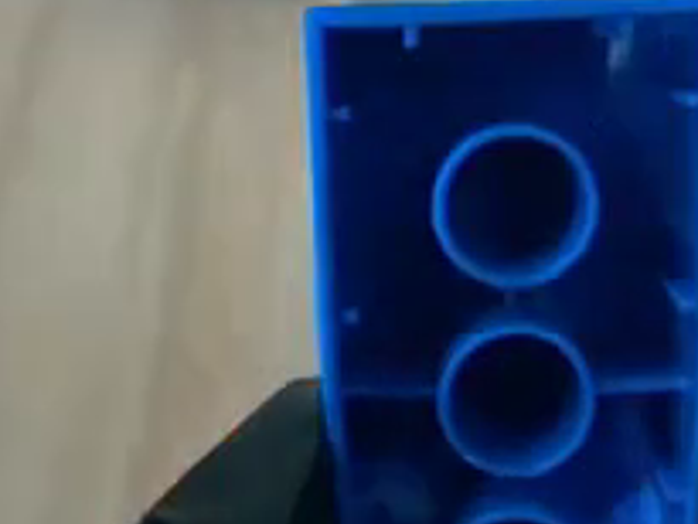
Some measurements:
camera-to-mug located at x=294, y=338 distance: not visible
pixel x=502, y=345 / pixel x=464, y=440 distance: 11 millimetres
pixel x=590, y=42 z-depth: 90 millimetres
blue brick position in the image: x=519, y=362
